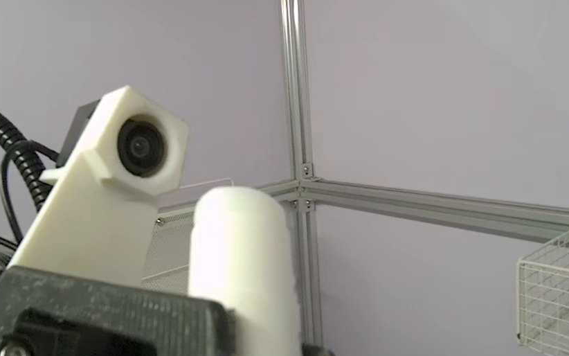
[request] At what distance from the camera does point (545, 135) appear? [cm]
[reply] Around 57.6 cm.
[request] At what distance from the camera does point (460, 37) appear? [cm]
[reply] Around 64.1 cm.
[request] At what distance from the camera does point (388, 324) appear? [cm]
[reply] Around 81.8 cm.
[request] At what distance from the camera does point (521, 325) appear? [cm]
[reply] Around 45.3 cm.
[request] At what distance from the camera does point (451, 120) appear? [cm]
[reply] Around 67.0 cm.
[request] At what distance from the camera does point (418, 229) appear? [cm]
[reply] Around 74.3 cm.
